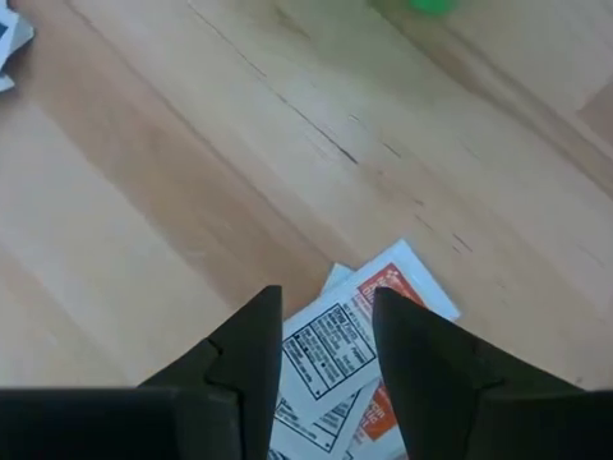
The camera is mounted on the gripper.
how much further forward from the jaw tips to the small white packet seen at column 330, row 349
Looks like 2.1 centimetres.

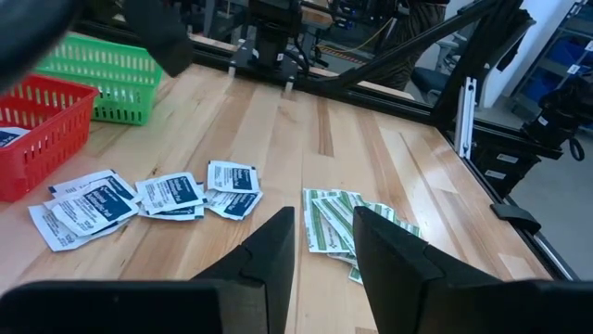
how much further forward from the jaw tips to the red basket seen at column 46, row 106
Looks like 18.5 centimetres.

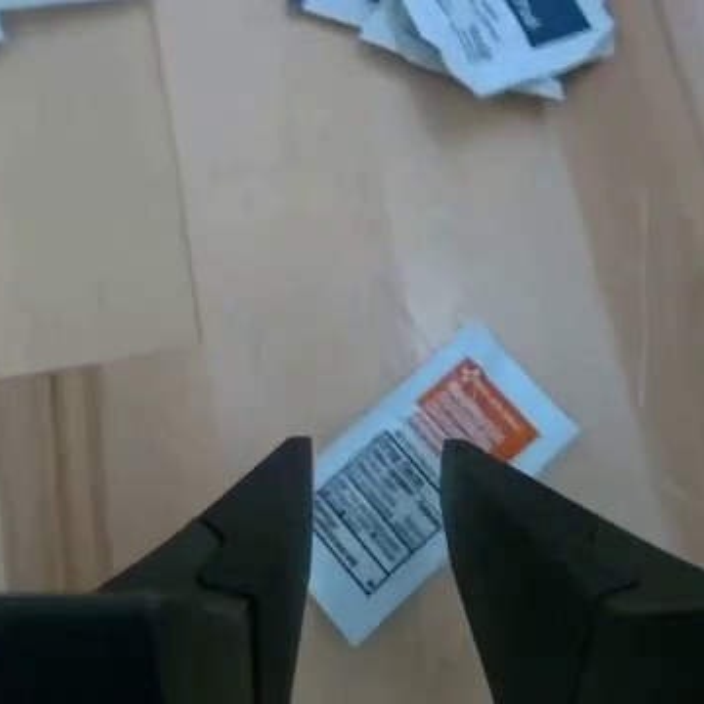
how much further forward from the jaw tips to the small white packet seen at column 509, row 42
Looks like 6.3 centimetres.

